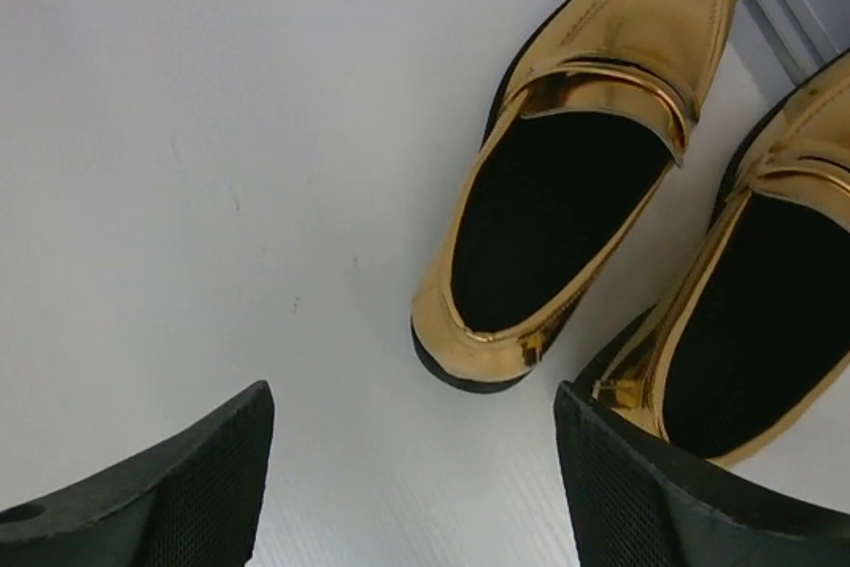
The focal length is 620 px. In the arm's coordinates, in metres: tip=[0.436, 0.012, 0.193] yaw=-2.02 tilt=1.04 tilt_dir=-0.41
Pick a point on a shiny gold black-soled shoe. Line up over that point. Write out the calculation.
Shiny gold black-soled shoe: pixel (822, 212)
Going straight down, the gripper lands at: (434, 407)
Offset right in the image ≈ 0.164 m
Offset up in the image ≈ 0.077 m
Image right, in the arm's axes = (cos(yaw), sin(yaw)) = (cos(-2.02), sin(-2.02)) = (-0.434, -0.901)
Image up, in the arm's axes = (-sin(yaw), cos(yaw)) = (0.901, -0.434)
Move = offset right × image right + offset up × image up = 0.164 × (-0.434, -0.901) + 0.077 × (0.901, -0.434) = (-0.002, -0.181) m
Target = tip + move = (0.436, 0.012) + (-0.002, -0.181) = (0.434, -0.169) m
Length of the move = √((-0.002)² + (-0.181)²) = 0.181 m
Lined up already (within 0.02 m)? 0.181 ≥ 0.02, so no
